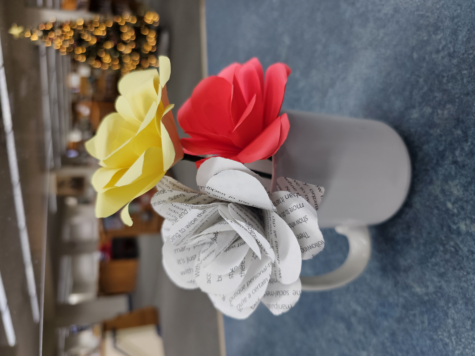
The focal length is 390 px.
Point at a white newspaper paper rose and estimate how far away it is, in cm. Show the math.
Pixel: (238, 237)
Opposite edges: (151, 202), (311, 257)
Size in the image = sqrt((311 - 151)^2 + (257 - 202)^2) = 169 px
Physical size: about 10.9 cm
Distance = focal length * physical size / size in the image = 390 * 10.9 / 169 = 25.2 cm
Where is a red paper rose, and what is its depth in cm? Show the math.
Pixel: (237, 113)
Opposite edges: (183, 145), (289, 73)
Size in the image = sqrt((289 - 183)^2 + (145 - 73)^2) = 128 px
Physical size: about 9.1 cm
Distance = focal length * physical size / size in the image = 390 * 9.1 / 128 = 27.7 cm
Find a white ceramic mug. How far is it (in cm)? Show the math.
Pixel: (346, 180)
Opposite edges: (336, 117), (361, 271)
Size in the image = sqrt((361 - 336)^2 + (271 - 117)^2) = 156 px
Physical size: about 12.3 cm
Distance = focal length * physical size / size in the image = 390 * 12.3 / 156 = 30.8 cm
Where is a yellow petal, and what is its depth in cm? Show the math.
Pixel: (123, 195)
Opposite edges: (95, 210), (164, 173)
Size in the image = sqrt((164 - 95)^2 + (210 - 173)^2) = 78 px
Physical size: about 5.1 cm
Distance = focal length * physical size / size in the image = 390 * 5.1 / 78 = 25.5 cm
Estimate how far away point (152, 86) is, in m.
0.26
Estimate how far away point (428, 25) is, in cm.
35.6
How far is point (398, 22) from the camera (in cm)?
38.5
